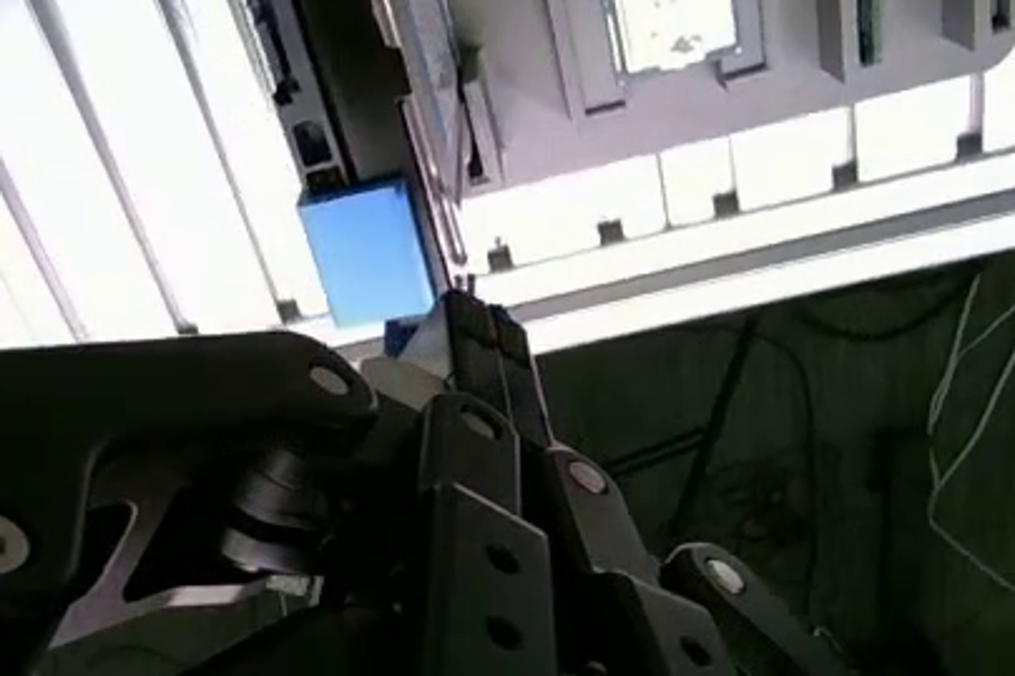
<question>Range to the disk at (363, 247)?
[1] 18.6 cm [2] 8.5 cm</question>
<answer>1</answer>
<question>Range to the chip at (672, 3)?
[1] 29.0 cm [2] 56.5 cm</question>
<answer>1</answer>
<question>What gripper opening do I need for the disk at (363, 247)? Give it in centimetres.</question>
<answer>2.0 cm</answer>
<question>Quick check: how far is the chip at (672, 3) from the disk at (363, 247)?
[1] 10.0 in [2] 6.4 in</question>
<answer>2</answer>
